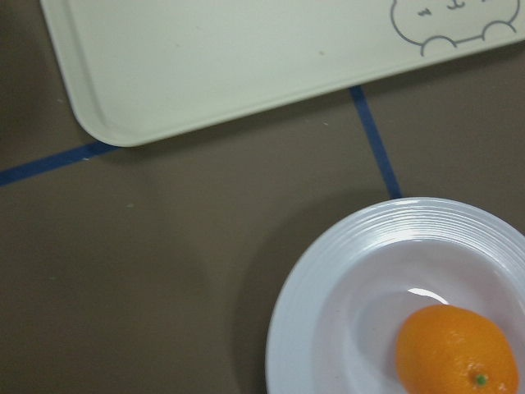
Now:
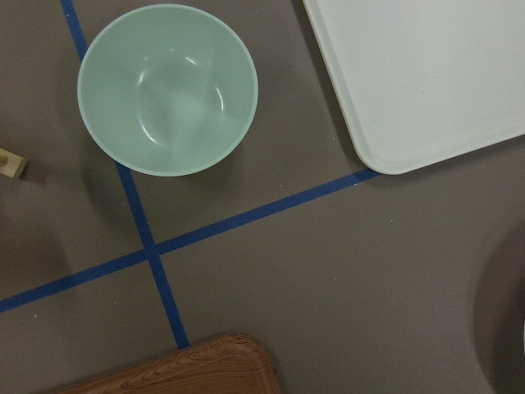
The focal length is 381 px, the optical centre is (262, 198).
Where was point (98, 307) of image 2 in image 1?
out of view
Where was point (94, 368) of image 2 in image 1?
out of view
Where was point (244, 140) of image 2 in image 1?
out of view
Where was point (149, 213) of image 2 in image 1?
out of view
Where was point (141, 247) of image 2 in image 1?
out of view
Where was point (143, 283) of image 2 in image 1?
out of view
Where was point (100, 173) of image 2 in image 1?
out of view
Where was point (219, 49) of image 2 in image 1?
out of view
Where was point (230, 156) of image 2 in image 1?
out of view
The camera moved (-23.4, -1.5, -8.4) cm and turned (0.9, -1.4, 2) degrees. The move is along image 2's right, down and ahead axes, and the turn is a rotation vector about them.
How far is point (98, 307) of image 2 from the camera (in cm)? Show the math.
Same point in image 1: out of view, so can't triangulate
Depth ≈ 32.1 cm
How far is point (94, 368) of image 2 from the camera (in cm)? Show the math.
Same point in image 1: out of view, so can't triangulate
Depth ≈ 31.6 cm
